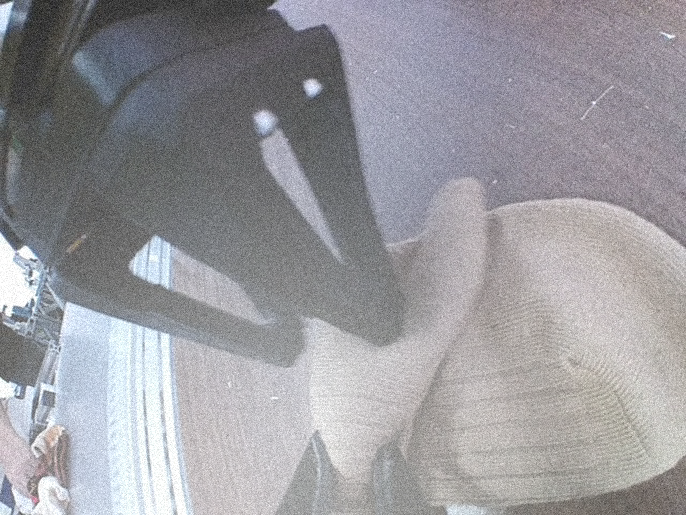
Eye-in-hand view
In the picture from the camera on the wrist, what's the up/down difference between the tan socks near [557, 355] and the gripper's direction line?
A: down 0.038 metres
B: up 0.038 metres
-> B: up 0.038 metres
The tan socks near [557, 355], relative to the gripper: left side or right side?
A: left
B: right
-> B: right
